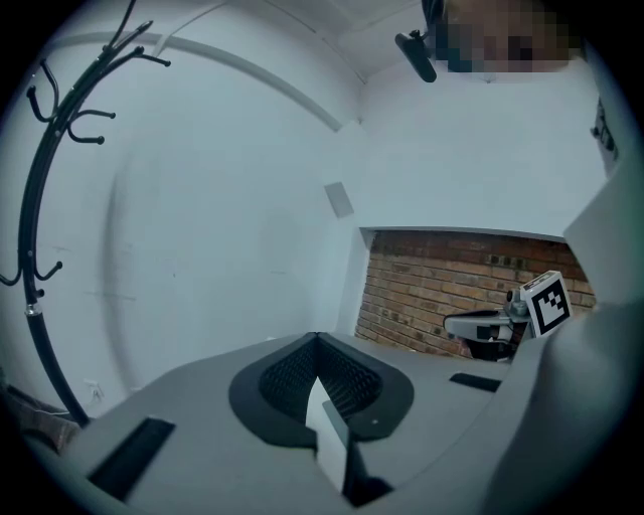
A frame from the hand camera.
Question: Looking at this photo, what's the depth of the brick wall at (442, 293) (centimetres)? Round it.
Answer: 66

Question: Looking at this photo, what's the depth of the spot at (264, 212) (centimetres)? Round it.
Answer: 70

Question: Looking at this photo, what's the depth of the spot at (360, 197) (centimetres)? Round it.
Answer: 95

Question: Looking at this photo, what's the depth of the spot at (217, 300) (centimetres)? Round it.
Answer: 60

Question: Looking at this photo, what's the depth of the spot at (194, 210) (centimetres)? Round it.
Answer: 51

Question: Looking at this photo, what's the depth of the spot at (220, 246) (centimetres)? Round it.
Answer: 59

